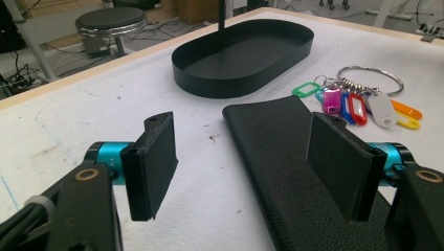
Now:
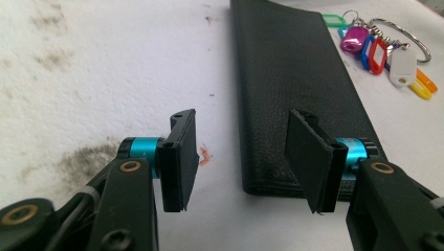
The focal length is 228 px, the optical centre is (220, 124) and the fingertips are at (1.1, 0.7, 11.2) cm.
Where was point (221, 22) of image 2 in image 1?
[222, 135]
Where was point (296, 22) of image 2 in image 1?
[278, 110]
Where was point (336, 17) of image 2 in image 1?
[310, 84]
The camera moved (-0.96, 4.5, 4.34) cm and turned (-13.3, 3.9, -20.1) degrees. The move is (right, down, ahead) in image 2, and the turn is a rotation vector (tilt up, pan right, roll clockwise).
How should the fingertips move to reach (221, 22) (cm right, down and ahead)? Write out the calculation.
In image 1: (222, 135)
Lens distortion: small
Without the rotation = (222, 135) rotated by (13.3, -3.9, 20.1) degrees = (212, 80)
Shift in y = 80 − 22 = 58 px
Pixels from centre = 80 − 124 = -44 px
Depth = (focal length × move down − pixels from centre × move ahead) / shift = (228 × 4.5 − (-44) × 4.34) / 58 = (1026 − (-190.96)) / 58 = 1216.96 / 58 = 21.0 cm
Right of the camera = (x − centre x) × depth / focal length = (221 − 220) × 21.0 / 228 = 0.1 cm
Down from the camera = (y − centre y) × depth / focal length = (22 − 124) × 21.0 / 228 = -9.4 cm
Offset = (right, down, depth) − fingertips = (0.1, -9.4, 21.0) − (1.1, 0.7, 11.2) = (-1.0, -10.1, 9.8) cm
Between the fingers? no
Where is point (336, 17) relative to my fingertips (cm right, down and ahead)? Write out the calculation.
In image 1: (310, 84)
Lens distortion: small
Without the rotation = (310, 84) rotated by (13.3, -3.9, 20.1) degrees = (315, 62)
Shift in y = 62 − 17 = 45 px
Pixels from centre = 62 − 124 = -62 px
Depth = (focal length × move down − pixels from centre × move ahead) / shift = (228 × 4.5 − (-62) × 4.34) / 45 = (1026 − (-269.08)) / 45 = 1295.08 / 45 = 28.8 cm
Right of the camera ≈ 14.8 cm
Down from the camera ≈ -13.8 cm
Offset = (right, down, depth) − fingertips = (14.8, -13.8, 28.8) − (1.1, 0.7, 11.2) = (13.7, -14.5, 17.6) cm
Between the fingers? no
